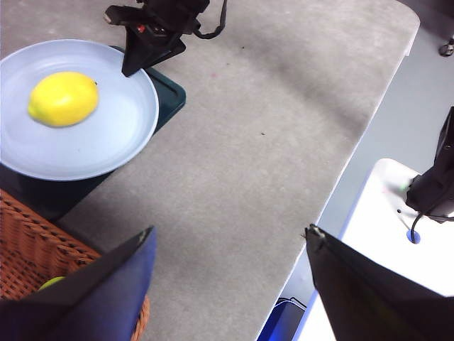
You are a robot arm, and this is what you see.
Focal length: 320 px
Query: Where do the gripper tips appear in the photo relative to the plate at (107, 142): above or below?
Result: below
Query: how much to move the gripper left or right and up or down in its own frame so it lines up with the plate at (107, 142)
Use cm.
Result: 16.5 cm left and 4.2 cm down
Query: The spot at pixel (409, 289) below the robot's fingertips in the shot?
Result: yes
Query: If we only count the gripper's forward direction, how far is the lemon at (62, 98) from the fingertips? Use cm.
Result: about 28.0 cm
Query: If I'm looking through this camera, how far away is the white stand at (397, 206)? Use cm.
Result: about 45.0 cm
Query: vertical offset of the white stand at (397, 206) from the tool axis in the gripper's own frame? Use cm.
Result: 13.2 cm down
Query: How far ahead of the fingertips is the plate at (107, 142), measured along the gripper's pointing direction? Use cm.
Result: about 29.8 cm
